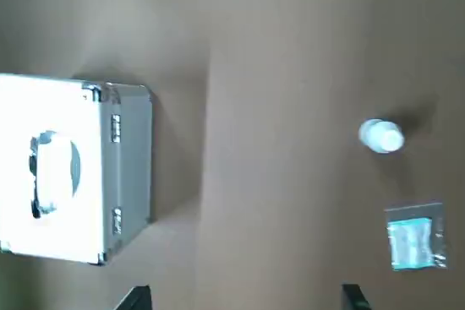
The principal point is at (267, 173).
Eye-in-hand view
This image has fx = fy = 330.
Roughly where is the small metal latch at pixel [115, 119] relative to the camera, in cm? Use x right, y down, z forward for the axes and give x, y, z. [-20.5, -7.3, 44.0]
